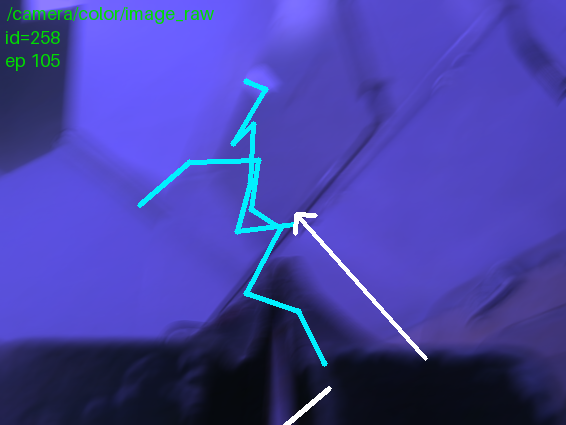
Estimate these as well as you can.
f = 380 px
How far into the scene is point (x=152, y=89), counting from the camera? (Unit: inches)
About 31.3 in.

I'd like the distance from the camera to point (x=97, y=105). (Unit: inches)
About 35.7 in.

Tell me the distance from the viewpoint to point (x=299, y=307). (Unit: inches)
About 3.8 in.

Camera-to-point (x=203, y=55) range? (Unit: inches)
About 27.0 in.

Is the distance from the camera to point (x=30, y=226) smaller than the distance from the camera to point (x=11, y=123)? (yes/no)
Yes.

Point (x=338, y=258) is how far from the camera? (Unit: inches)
About 32.1 in.

